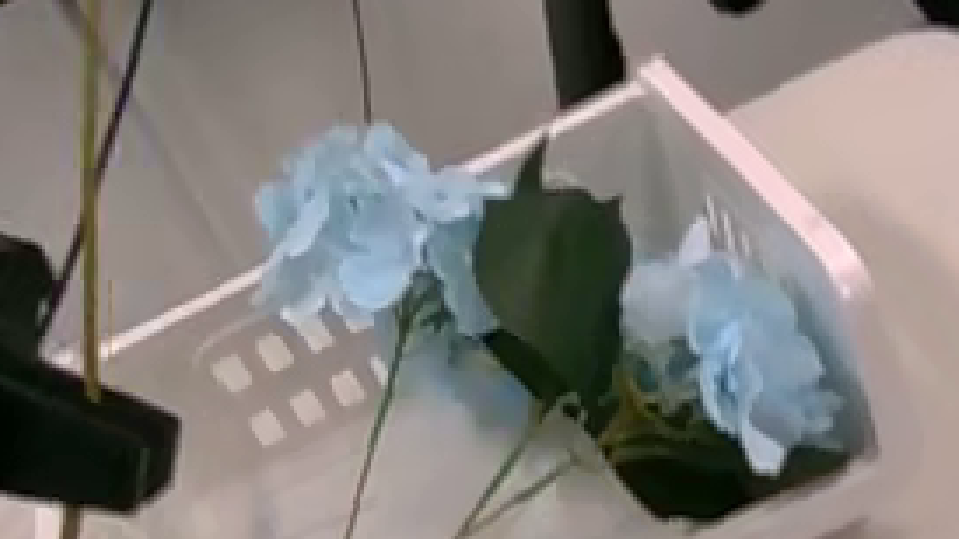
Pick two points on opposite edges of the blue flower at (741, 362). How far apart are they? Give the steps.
True size ≈ 10.6 cm
Edge pixels: (632, 273), (830, 435)
Size in the image = √((830 − 632)² + (435 − 273)²) = 256 px
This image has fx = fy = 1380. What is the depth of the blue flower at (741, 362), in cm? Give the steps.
Depth = focal length × true size / size in the image = 1380 × 10.6 / 256 = 57.1 cm
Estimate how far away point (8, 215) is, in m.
1.973
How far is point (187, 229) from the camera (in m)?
2.056
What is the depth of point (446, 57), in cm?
204.5
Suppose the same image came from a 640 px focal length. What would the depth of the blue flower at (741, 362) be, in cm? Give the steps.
Depth = focal length × true size / size in the image = 640 × 10.6 / 256 = 26.5 cm
